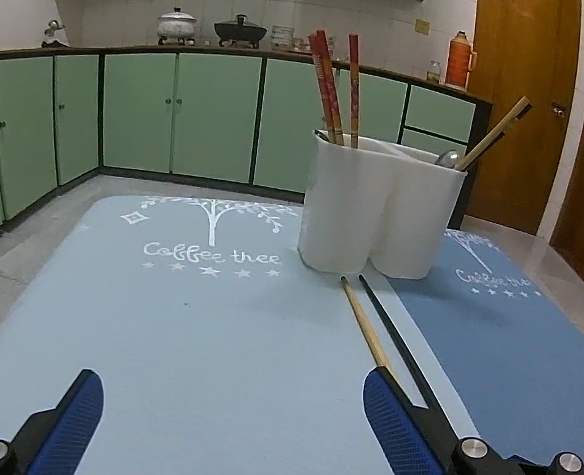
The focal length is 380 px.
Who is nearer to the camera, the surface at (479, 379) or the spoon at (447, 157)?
The surface at (479, 379), it seems.
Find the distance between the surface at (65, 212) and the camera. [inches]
I'd estimate 60.2 in.
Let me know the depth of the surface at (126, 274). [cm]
It's 29.8 cm away.
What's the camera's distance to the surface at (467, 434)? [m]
Close to 0.203 m.
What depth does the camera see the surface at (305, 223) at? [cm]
It's about 36.2 cm away.
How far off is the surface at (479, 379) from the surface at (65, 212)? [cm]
approx 176.6 cm
